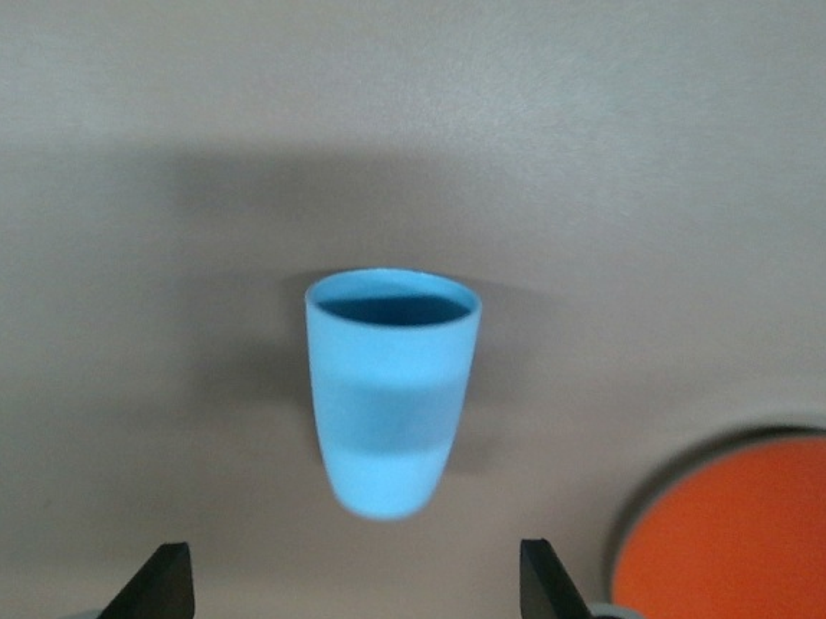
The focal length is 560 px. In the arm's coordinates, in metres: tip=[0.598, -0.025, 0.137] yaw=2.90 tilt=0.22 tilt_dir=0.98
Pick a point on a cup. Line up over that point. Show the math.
Cup: pixel (390, 390)
Going straight down, the gripper lands at: (379, 432)
Error right in the image ≈ 0.004 m
Error up in the image ≈ 0.020 m
Image right, in the arm's axes = (cos(yaw), sin(yaw)) = (cos(2.90), sin(2.90)) = (-0.971, 0.239)
Image up, in the arm's axes = (-sin(yaw), cos(yaw)) = (-0.239, -0.971)
Move = error right * image right + error up * image up = 0.004 * (-0.971, 0.239) + 0.020 * (-0.239, -0.971) = (-0.009, -0.018) m
New position = tip + move = (0.598, -0.025) + (-0.009, -0.018) = (0.589, -0.043) m
Distance to move = sqrt((-0.009)^2 + (-0.018)^2) = 0.02012 m
Lined up before the move (within 0.02 m)? 0.02012 >= 0.02, so no
